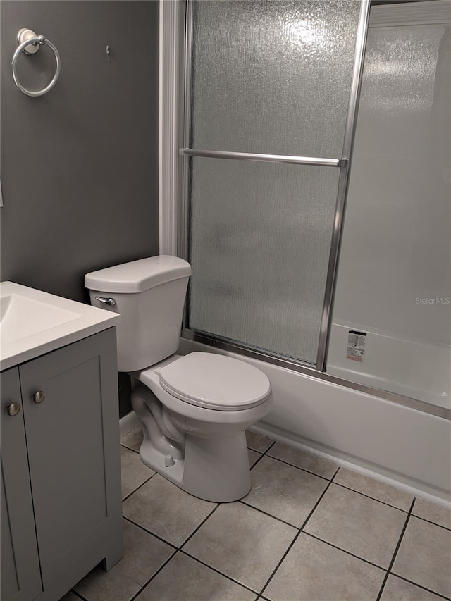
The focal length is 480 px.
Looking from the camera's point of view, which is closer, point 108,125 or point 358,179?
point 108,125

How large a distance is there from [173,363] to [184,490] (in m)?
0.50

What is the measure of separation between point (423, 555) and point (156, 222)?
1.65m

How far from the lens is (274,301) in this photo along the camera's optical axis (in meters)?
2.11

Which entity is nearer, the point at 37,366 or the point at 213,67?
the point at 37,366

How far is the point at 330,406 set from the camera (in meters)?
2.03

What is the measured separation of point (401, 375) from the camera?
7.48 feet

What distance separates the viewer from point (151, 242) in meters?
2.18

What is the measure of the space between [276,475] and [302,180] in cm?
120

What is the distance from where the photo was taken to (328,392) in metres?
2.02

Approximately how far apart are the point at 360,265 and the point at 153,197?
113 cm

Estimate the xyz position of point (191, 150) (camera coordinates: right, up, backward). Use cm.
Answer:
(-15, 66, -212)

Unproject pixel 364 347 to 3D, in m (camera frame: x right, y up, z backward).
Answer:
(0.68, -0.23, -2.35)

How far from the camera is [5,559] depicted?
3.82 feet

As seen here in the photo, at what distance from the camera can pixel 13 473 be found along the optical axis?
1.14m

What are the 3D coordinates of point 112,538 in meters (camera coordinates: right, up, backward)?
(-0.35, -0.75, -1.51)

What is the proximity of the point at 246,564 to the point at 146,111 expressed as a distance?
1.73 m

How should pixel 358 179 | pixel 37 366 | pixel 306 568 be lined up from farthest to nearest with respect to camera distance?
pixel 358 179, pixel 306 568, pixel 37 366

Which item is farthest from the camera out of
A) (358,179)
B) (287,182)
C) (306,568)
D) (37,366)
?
(358,179)

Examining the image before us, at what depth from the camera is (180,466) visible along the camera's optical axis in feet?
6.37

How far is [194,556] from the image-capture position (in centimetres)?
159

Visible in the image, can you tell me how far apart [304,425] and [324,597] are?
742mm
